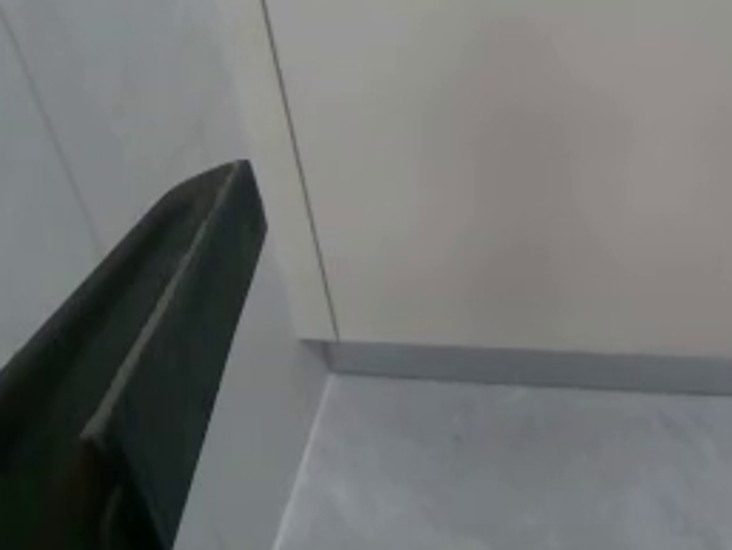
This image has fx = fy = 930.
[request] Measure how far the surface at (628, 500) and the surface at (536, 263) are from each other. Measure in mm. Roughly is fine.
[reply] 240
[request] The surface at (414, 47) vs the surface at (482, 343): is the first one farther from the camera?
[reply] No.
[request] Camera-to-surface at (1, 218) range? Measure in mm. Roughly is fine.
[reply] 465
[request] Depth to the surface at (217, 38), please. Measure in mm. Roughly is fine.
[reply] 657
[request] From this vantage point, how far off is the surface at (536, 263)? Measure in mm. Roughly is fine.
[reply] 736
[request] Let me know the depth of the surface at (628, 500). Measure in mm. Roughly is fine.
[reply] 804
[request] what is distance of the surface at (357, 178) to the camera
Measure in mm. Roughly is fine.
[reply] 716
